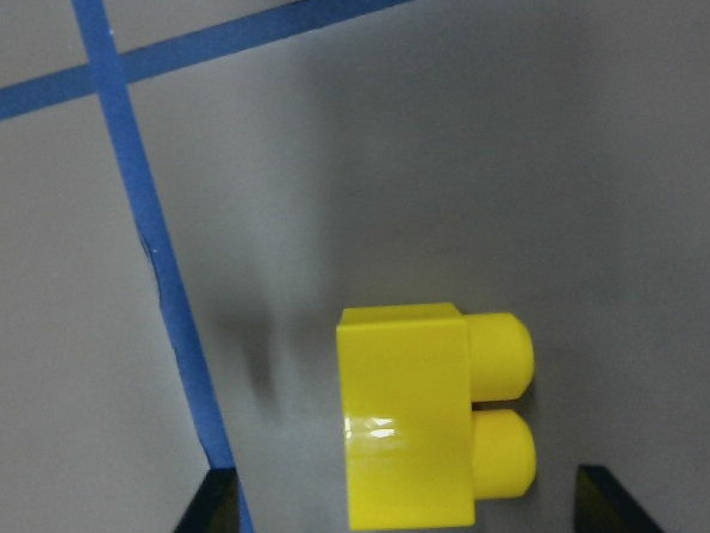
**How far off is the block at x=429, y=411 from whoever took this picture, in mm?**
Around 155mm.

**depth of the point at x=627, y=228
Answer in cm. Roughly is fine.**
The depth is 18cm.

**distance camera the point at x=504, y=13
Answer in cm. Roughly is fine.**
Approximately 17cm.

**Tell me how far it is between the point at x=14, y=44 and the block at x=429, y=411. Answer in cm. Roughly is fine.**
18cm or so.

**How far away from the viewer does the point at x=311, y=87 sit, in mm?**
180mm.

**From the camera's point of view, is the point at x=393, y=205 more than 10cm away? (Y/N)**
Y

